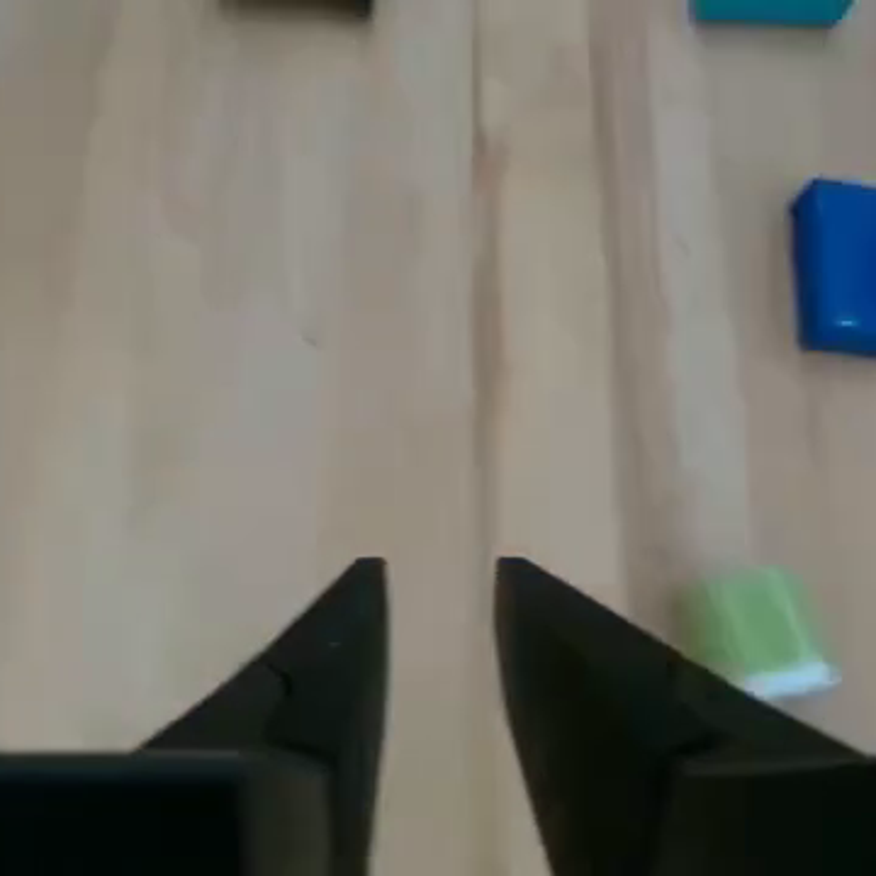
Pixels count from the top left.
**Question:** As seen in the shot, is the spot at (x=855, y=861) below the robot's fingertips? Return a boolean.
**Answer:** true

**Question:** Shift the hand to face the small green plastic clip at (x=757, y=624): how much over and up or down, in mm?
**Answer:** right: 99, down: 65

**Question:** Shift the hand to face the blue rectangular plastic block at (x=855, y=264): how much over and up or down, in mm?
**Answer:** right: 156, up: 23

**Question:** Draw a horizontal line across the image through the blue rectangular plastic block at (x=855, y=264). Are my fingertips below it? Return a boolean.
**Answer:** true

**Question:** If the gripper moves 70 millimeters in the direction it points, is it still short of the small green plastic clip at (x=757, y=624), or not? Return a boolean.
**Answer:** true

